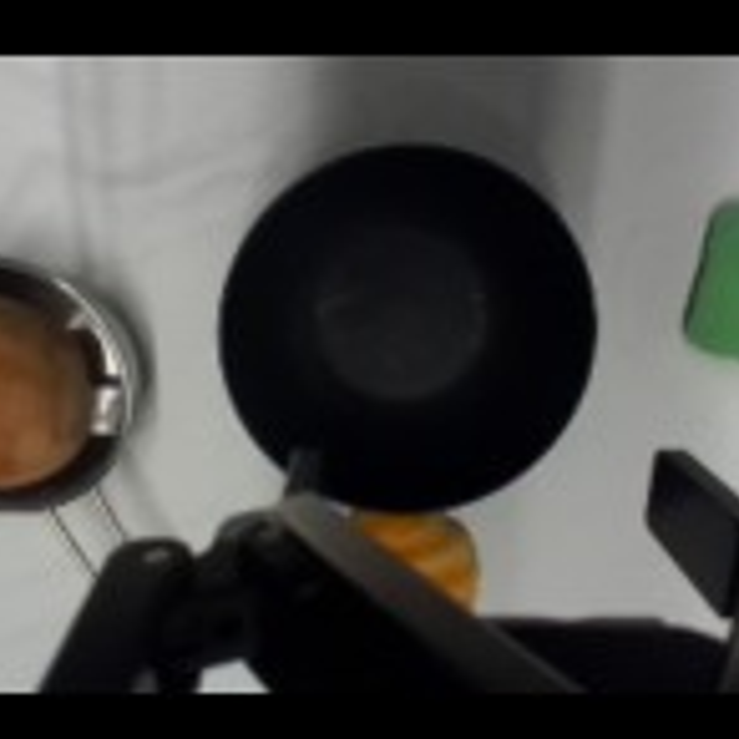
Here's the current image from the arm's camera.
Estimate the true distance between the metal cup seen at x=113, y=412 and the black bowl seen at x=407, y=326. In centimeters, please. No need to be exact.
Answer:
Somewhere around 17 centimeters.
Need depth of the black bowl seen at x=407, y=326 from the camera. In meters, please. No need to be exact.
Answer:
Around 0.34 meters.
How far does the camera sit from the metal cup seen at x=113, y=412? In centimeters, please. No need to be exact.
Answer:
I'd estimate 33 centimeters.
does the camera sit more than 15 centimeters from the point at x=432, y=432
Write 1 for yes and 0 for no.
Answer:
1
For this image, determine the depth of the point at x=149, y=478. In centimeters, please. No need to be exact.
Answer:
36 centimeters, roughly.
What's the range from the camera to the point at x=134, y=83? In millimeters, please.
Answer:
The depth is 314 millimeters.
